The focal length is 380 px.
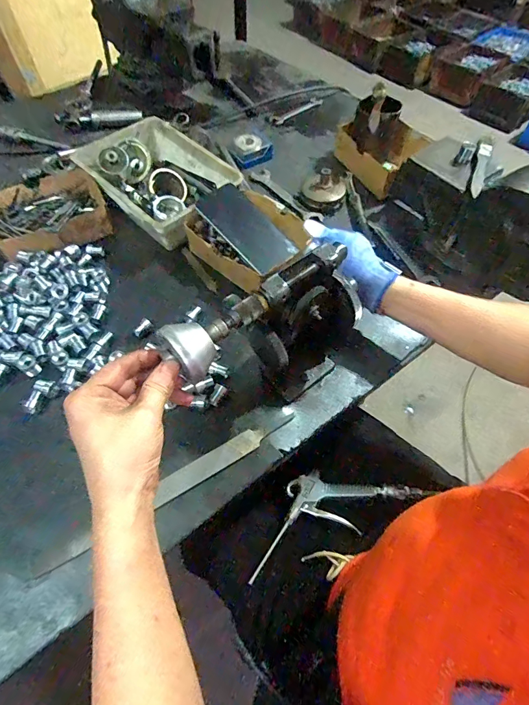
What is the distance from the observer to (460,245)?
569 mm

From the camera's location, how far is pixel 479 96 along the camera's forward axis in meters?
2.136

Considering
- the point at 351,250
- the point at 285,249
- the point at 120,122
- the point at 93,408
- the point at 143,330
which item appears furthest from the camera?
the point at 120,122

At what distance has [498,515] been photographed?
0.730 ft

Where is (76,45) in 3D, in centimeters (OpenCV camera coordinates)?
(-85.4, -139.5, 172.6)

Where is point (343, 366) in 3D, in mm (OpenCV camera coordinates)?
(104, 18, 500)

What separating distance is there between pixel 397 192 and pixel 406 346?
0.292m

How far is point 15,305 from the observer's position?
0.526 m

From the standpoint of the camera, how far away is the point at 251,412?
45.8cm

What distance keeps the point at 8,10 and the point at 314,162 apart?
1.703 meters

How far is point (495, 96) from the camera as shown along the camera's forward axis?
6.935ft

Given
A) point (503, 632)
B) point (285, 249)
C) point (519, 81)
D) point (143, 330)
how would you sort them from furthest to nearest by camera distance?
point (519, 81) > point (285, 249) > point (143, 330) > point (503, 632)

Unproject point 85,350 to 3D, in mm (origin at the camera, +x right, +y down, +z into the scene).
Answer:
(-230, -3, 488)

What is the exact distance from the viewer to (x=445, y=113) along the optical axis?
2183 mm

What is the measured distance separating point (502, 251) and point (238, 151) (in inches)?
19.25

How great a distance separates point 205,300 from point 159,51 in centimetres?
67.7

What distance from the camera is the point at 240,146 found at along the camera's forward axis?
73.3 cm

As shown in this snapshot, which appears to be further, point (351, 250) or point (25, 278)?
point (25, 278)

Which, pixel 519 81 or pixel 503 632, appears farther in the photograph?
pixel 519 81

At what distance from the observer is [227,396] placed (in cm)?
46.1

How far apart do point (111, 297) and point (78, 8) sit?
1.882 m

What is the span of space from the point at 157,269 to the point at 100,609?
0.452 m
